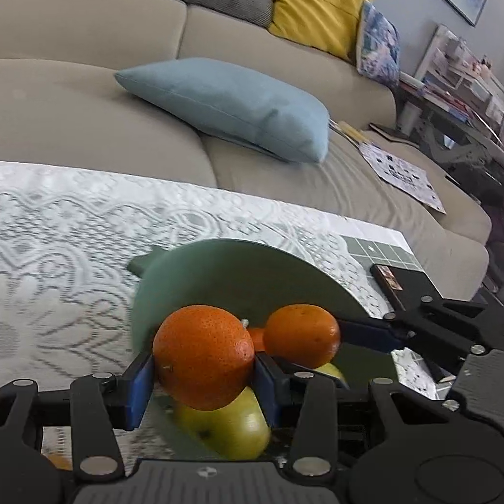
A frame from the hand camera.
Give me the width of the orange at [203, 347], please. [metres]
About 0.040 metres across.
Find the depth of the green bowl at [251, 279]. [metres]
Its depth is about 0.307 metres.
